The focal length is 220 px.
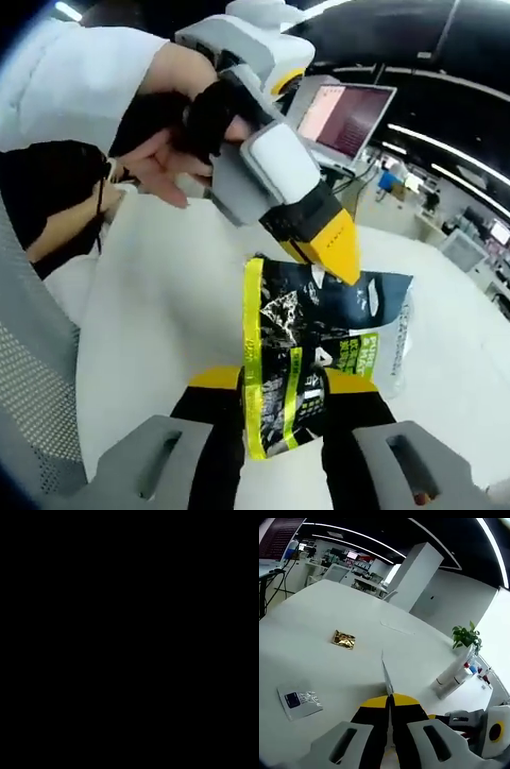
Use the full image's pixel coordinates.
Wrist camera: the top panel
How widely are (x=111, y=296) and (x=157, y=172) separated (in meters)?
0.115

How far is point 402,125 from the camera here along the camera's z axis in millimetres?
3429

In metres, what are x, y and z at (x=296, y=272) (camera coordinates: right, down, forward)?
(0.022, 0.009, 0.117)

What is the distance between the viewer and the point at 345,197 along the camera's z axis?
10.566 feet

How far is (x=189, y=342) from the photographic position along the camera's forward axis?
156 millimetres

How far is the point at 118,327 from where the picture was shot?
14.3 cm

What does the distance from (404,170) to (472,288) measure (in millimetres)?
3589

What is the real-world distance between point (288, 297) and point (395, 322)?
3.63 inches

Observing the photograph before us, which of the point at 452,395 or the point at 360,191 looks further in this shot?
the point at 360,191

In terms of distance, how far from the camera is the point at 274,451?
0.093 metres

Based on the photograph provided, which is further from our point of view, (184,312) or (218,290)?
(218,290)

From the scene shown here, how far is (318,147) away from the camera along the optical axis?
1.818 ft

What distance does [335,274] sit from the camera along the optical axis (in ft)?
0.385

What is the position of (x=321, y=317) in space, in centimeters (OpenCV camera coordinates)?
(3.6, 3.5, 11.7)

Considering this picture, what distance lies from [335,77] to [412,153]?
2.389 metres

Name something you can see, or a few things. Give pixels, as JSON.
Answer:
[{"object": "white sleeve", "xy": [59, 80]}]

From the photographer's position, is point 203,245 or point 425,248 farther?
point 425,248

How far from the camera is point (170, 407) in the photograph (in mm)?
109
